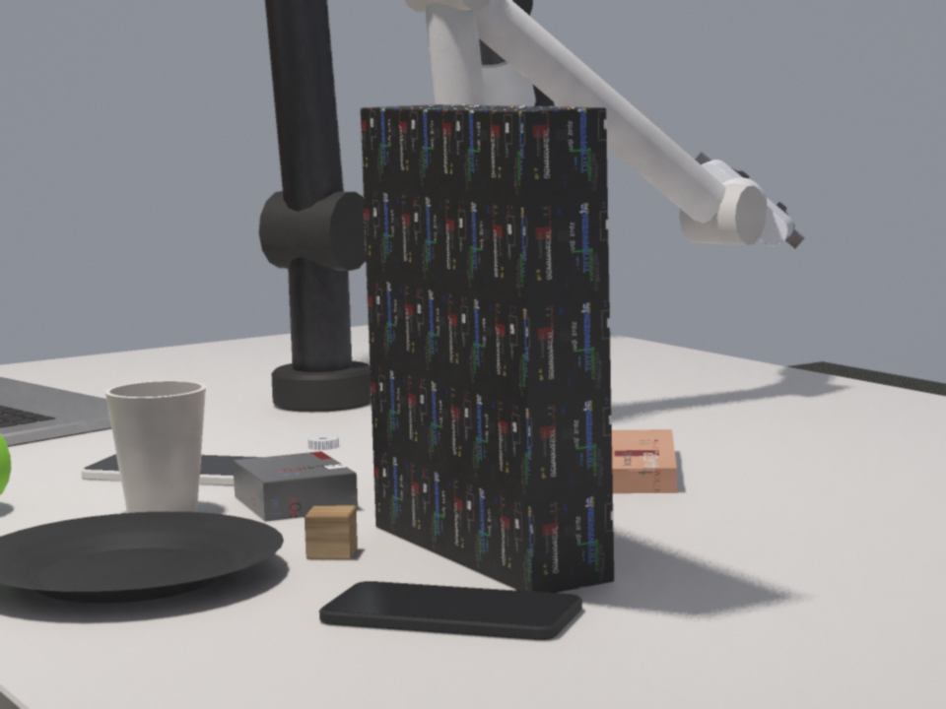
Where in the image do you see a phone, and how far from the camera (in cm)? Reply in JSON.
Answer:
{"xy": [452, 610], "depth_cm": 110.9}

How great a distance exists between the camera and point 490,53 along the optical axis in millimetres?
1986

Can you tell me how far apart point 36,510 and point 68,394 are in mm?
441

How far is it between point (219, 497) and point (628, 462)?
309mm

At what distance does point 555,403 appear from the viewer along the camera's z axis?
1150mm

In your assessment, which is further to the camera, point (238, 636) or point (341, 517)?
point (341, 517)

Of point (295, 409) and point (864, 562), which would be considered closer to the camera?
point (864, 562)

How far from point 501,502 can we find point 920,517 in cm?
32.7

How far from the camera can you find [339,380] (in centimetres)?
178.3

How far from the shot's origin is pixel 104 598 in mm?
1164

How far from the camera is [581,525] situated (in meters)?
1.170

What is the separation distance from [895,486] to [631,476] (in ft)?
0.640

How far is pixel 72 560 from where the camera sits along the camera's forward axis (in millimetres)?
1260

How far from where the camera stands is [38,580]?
121.4 centimetres

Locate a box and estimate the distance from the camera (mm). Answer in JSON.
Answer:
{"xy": [293, 484], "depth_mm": 1373}

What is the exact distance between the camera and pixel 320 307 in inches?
70.44

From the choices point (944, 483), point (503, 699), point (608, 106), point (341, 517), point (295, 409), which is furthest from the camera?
point (295, 409)

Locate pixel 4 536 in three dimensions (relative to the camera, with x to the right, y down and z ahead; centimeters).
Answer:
(-30.9, 12.0, 127.0)

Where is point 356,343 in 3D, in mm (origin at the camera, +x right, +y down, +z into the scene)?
(-134, -13, 2214)
